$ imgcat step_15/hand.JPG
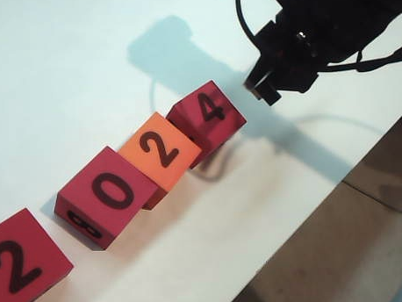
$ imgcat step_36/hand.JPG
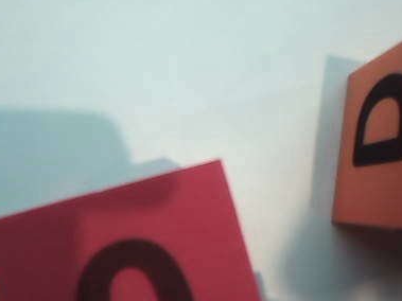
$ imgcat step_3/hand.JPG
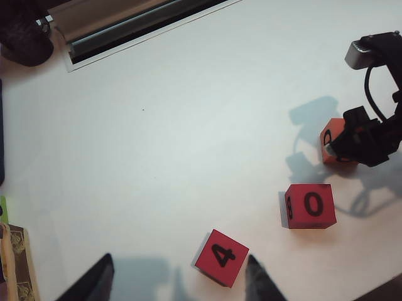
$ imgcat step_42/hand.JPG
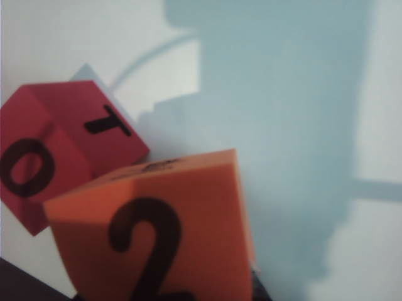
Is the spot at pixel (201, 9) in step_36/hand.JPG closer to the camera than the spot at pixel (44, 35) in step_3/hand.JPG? yes
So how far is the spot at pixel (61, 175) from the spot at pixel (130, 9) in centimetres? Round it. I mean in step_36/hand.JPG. 6 cm
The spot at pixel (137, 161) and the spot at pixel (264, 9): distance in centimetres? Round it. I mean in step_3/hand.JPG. 40 cm
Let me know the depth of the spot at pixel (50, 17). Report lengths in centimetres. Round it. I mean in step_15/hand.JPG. 39 cm
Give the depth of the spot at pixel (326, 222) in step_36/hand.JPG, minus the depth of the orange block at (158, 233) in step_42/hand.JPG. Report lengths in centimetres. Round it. 8 cm
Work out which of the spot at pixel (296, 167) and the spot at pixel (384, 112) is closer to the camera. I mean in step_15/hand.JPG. the spot at pixel (296, 167)
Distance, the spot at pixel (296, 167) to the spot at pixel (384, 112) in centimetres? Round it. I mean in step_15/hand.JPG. 18 cm
